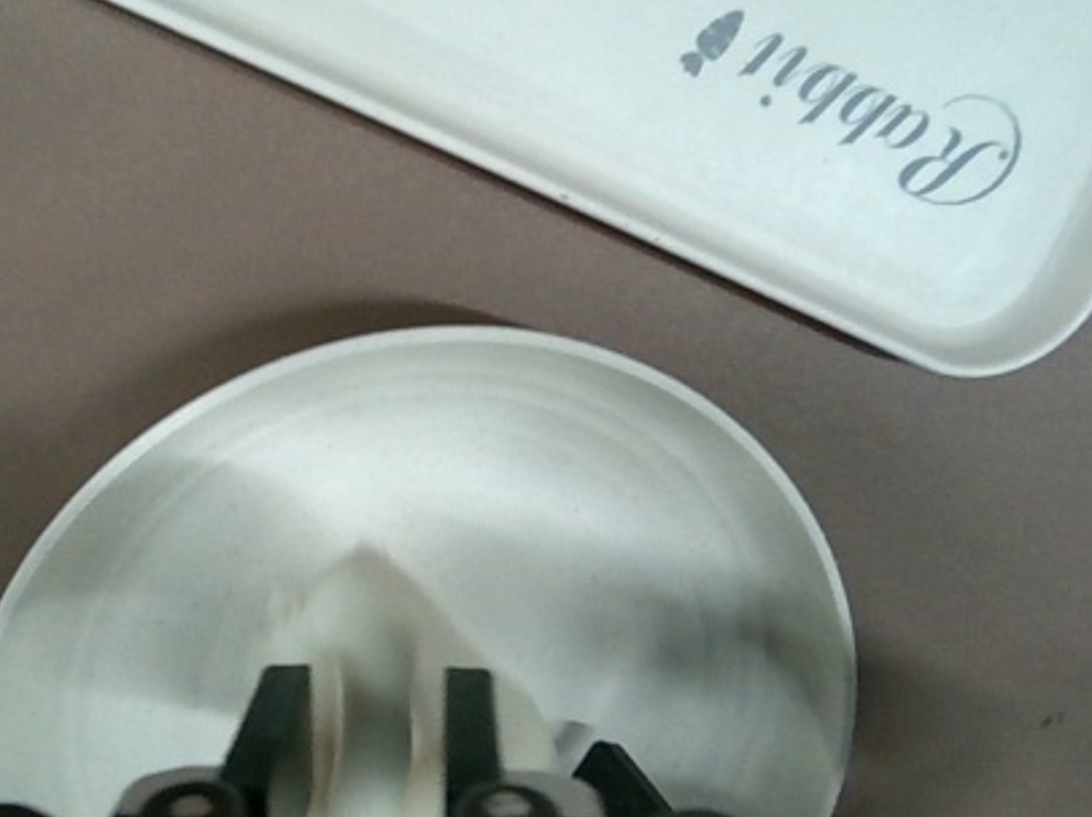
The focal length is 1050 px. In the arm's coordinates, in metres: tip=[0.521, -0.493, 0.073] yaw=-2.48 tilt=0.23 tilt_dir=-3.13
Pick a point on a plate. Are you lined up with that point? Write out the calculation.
Plate: pixel (386, 510)
Where the gripper would land: (366, 737)
Gap right in the picture ≈ 0.012 m
Gap up in the picture ≈ 0.017 m
Picture right, in the arm's axes = (cos(yaw), sin(yaw)) = (cos(-2.48), sin(-2.48)) = (-0.789, -0.614)
Picture up, in the arm's axes = (-sin(yaw), cos(yaw)) = (0.614, -0.789)
Move = gap right · picture right + gap up · picture up = 0.012 · (-0.789, -0.614) + 0.017 · (0.614, -0.789) = (0.001, -0.021) m
Target = tip + move = (0.521, -0.493) + (0.001, -0.021) = (0.522, -0.514) m
Distance to move = √(0.001² + (-0.021)²) = 0.021 m
Lined up (within 0.02 m)? 0.021 ≥ 0.02, so no
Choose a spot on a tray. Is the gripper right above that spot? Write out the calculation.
Tray: pixel (858, 12)
Where the gripper would land: (366, 737)
Gap right in the picture ≈ 0.119 m
Gap up in the picture ≈ 0.122 m
Picture right, in the arm's axes = (cos(yaw), sin(yaw)) = (cos(-2.48), sin(-2.48)) = (-0.789, -0.614)
Picture up, in the arm's axes = (-sin(yaw), cos(yaw)) = (0.614, -0.789)
Move = gap right · picture right + gap up · picture up = 0.119 · (-0.789, -0.614) + 0.122 · (0.614, -0.789) = (-0.019, -0.169) m
Target = tip + move = (0.521, -0.493) + (-0.019, -0.169) = (0.502, -0.662) m
Distance to move = √((-0.019)² + (-0.169)²) = 0.170 m
Lined up (within 0.02 m)? 0.170 ≥ 0.02, so no
